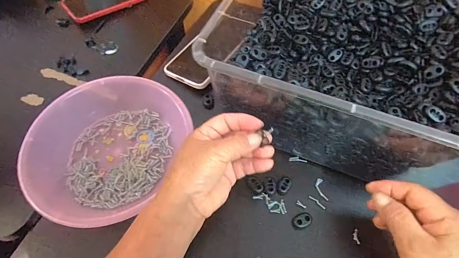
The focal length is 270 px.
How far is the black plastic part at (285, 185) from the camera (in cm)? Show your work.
Edge pixels: (284, 176), (284, 194)
Physical size ≈ 2.1 cm
Size in pixels = 194 − 176 = 18 px
Distance = focal length × physical size / size in pixels = 270 × 2.1 / 18 = 31.5 cm
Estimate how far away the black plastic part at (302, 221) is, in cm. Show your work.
Edge pixels: (291, 220), (312, 220)
Physical size ≈ 2.4 cm
Size in pixels = 312 − 291 = 21 px
Distance = focal length × physical size / size in pixels = 270 × 2.4 / 21 = 30.9 cm
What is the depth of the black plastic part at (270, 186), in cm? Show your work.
Edge pixels: (270, 177), (270, 194)
Physical size ≈ 2.1 cm
Size in pixels = 194 − 177 = 17 px
Distance = focal length × physical size / size in pixels = 270 × 2.1 / 17 = 33.4 cm
